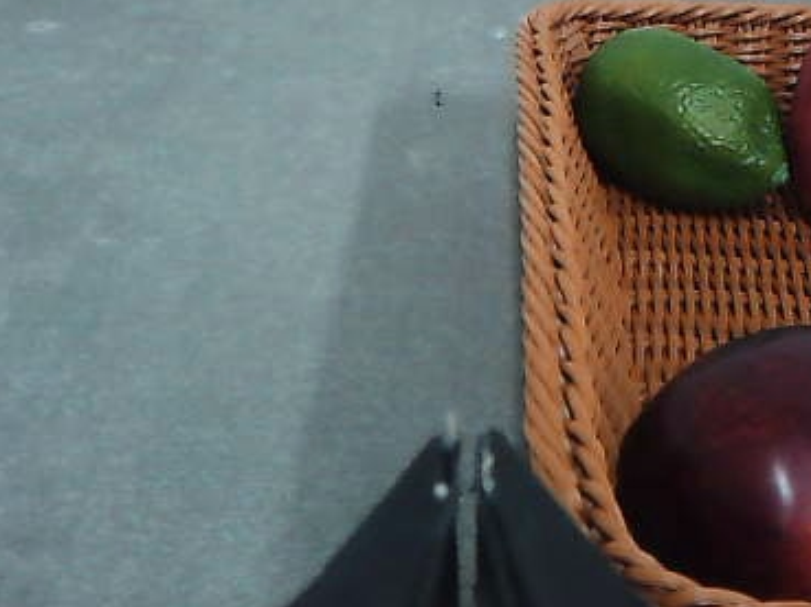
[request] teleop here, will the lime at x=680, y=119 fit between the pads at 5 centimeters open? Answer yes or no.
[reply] no
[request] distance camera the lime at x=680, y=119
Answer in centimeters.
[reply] 34.4 centimeters
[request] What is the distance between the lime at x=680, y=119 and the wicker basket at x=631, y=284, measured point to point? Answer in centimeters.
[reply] 6.0 centimeters
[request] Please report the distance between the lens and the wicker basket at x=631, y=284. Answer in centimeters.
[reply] 33.4 centimeters
